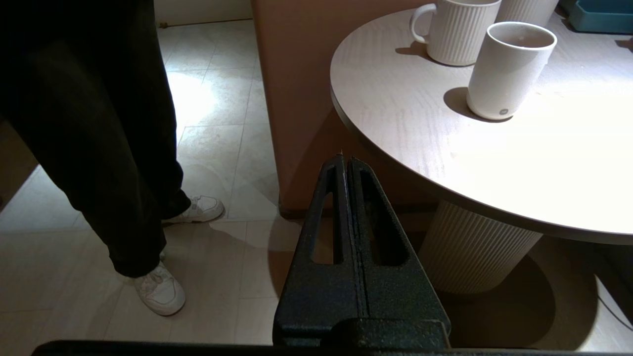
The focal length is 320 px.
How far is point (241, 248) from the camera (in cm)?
113.5
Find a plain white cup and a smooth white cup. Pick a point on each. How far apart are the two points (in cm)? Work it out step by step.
Plain white cup: at (500, 63), depth ≈ 37.4 cm
Smooth white cup: at (462, 16), depth ≈ 46.8 cm
Gap in the image plane ≈ 10.4 cm
Depth gap = 46.8 - 37.4 = 9.4 cm
Straight-line distance = √(gap in the image plane² + depth gap²) = √(10.4² + 9.4²) = 14.0 cm
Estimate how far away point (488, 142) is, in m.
0.395
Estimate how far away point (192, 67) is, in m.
2.017
